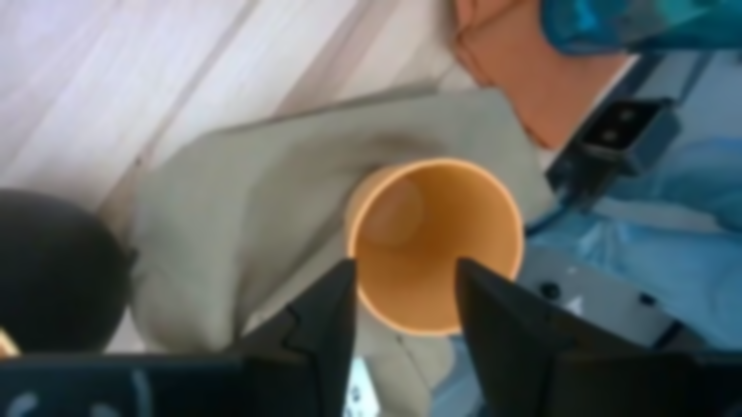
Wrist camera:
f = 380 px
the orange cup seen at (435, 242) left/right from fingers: 1.0 inches right
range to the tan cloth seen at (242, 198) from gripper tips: 5.0 inches
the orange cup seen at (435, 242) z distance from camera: 8.9 inches
